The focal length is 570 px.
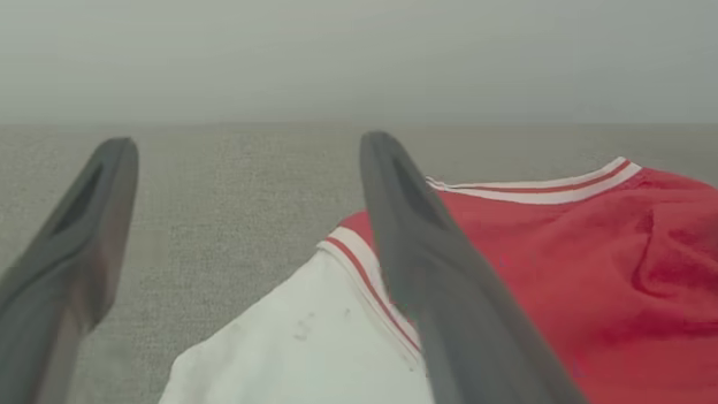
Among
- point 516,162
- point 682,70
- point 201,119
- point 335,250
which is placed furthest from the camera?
point 682,70

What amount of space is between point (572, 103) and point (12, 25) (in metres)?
0.651

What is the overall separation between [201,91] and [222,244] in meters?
0.331

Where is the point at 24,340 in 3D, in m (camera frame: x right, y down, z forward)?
(-0.038, 0.016, 0.062)

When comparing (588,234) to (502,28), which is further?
(502,28)

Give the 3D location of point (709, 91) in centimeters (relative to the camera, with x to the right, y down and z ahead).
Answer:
(44.7, -14.4, 77.2)

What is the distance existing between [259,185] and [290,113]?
282 millimetres

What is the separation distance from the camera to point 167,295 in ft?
0.921

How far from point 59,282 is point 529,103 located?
2.300ft

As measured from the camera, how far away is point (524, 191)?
37.2cm

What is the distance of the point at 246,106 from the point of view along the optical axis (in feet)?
2.036

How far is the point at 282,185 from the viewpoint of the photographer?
375mm

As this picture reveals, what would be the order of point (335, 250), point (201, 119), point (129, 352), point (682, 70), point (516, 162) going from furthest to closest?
point (682, 70) > point (201, 119) > point (516, 162) > point (335, 250) > point (129, 352)

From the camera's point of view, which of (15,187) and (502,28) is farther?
(502,28)

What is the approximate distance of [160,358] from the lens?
0.830ft

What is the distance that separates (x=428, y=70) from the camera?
65.1 centimetres

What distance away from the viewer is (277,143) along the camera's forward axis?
1.397 ft

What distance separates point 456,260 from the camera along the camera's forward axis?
7.9cm

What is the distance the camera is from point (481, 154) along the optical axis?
17.58 inches

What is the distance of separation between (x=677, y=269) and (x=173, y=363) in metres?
0.251

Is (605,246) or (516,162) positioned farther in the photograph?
(516,162)

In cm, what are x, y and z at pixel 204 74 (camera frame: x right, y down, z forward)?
(-16.8, -13.7, 58.7)

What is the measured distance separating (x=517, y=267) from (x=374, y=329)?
3.29 inches
